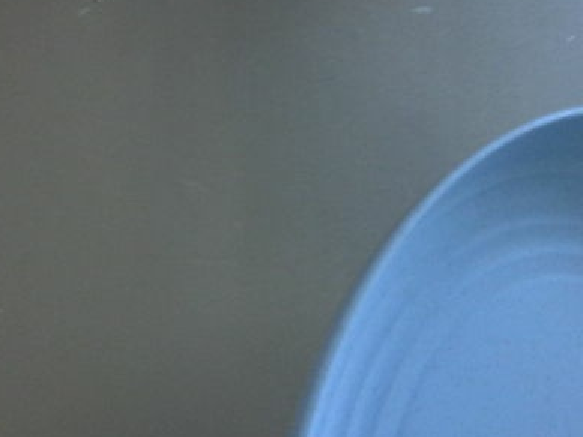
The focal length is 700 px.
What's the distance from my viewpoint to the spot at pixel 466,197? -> Roughly 0.198 metres from the viewpoint.
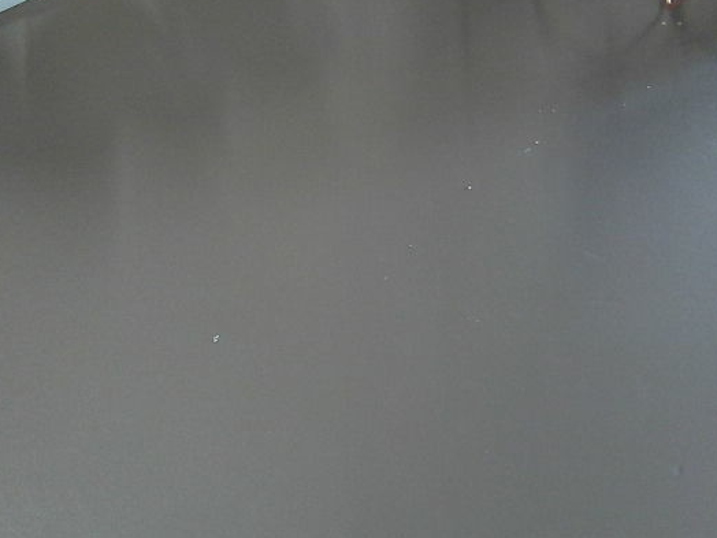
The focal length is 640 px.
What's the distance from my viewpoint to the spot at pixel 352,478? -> Roughly 0.370 metres from the viewpoint.
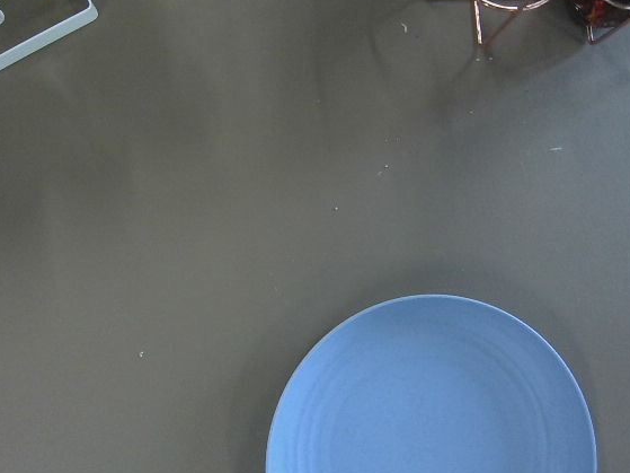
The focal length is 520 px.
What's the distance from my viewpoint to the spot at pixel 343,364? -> Roughly 0.367 metres from the viewpoint.
